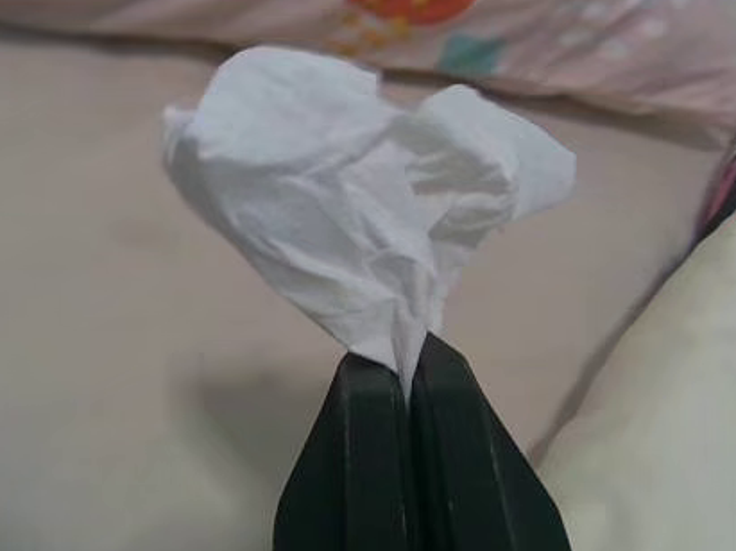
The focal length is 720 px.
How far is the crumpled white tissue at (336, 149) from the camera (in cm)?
10.6
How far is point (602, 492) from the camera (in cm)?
22.6
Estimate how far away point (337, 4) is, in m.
0.37
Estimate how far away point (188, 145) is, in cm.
9.7
